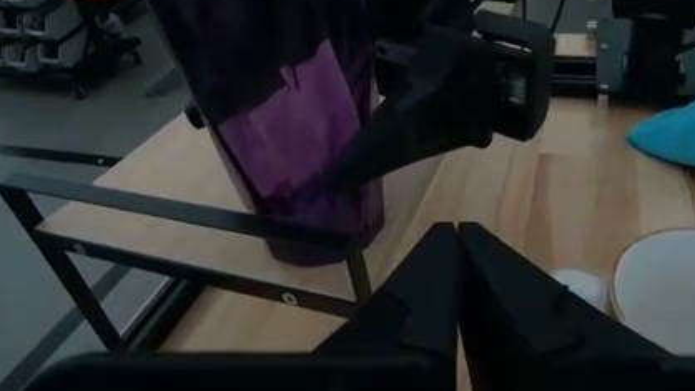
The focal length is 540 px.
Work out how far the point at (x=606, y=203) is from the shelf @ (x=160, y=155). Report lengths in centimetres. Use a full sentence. The direct distance between the point at (x=606, y=203) and the shelf @ (x=160, y=155) works out to 36 cm.
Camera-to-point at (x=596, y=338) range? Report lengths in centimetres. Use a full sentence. The distance between the lens and the point at (x=596, y=338) is 6 cm.
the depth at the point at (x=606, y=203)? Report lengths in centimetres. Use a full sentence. The picture puts the point at (x=606, y=203) at a depth of 45 cm.
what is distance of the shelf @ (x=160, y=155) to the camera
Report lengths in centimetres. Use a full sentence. The shelf @ (x=160, y=155) appears at a camera distance of 35 cm.
